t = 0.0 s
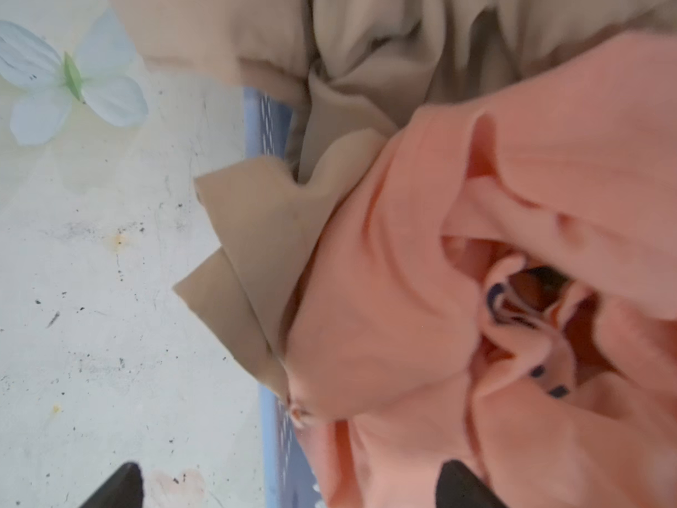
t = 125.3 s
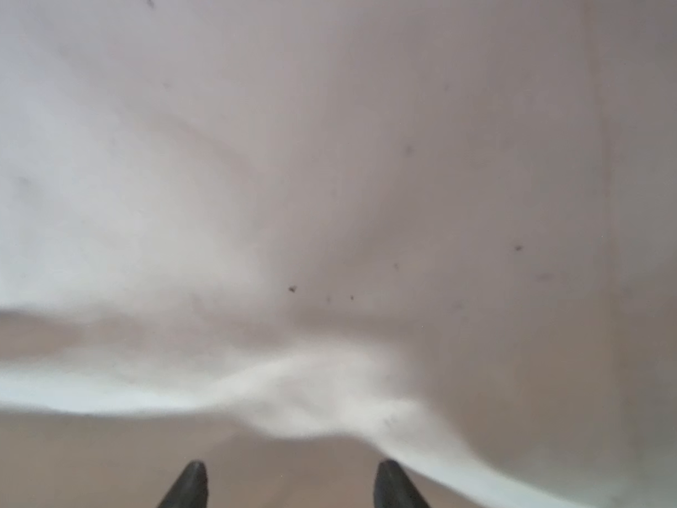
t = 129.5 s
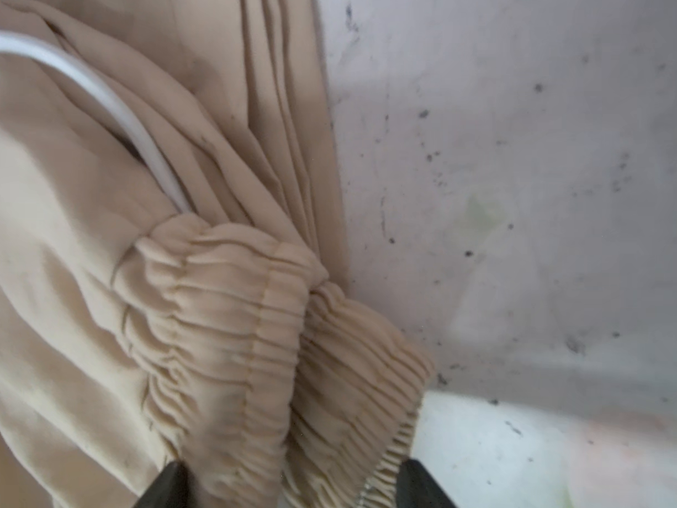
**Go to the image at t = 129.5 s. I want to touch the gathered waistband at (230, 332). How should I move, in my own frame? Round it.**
1 cm left, then 4 cm up, then 1 cm forward

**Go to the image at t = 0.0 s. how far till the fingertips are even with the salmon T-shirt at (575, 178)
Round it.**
6 cm

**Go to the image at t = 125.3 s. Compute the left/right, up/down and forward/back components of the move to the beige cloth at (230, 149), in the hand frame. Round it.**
2 cm left, then 7 cm up, then 4 cm forward

